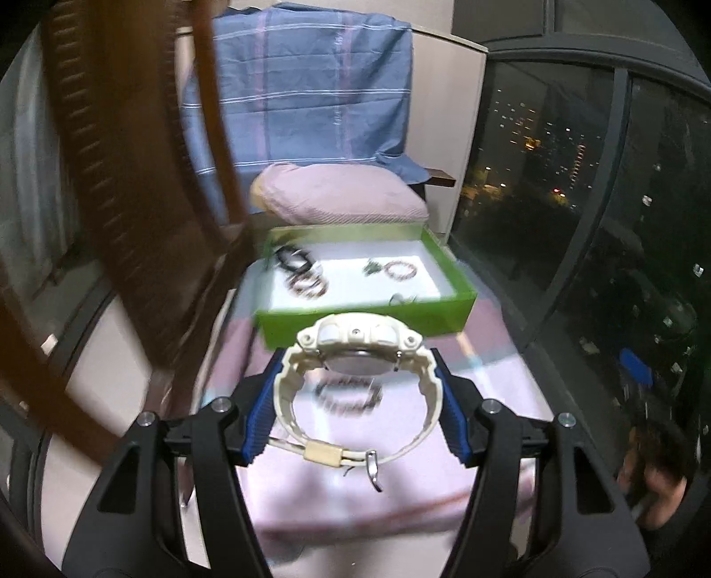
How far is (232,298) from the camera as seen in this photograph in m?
0.356

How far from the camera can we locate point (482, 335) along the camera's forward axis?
36.9cm

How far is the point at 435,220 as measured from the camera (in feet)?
4.551

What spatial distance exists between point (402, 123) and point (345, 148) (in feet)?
0.880

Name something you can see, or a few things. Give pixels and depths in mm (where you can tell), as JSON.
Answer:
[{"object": "white watch", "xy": [355, 355], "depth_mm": 97}, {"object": "beaded bracelet", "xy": [349, 395]}, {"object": "green box", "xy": [415, 322]}, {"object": "bracelets", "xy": [307, 284]}, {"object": "cloth-covered table", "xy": [400, 489], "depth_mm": 203}]

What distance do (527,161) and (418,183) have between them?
46.2 cm

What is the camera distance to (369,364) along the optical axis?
0.349 ft

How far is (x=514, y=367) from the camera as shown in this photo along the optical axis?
1.047ft

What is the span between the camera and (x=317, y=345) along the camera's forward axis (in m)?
0.094

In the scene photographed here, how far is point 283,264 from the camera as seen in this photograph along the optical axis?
0.459m

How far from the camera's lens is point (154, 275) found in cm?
17.7

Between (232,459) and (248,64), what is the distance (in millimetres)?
1192

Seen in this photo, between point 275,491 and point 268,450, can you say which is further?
point 268,450

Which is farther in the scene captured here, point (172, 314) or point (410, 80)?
point (410, 80)

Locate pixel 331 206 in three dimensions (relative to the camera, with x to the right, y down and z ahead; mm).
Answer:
(-47, -149, 524)

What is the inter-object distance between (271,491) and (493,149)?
135.7cm

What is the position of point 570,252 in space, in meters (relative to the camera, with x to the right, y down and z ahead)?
(0.665, -0.092, 0.646)

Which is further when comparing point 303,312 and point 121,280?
point 303,312
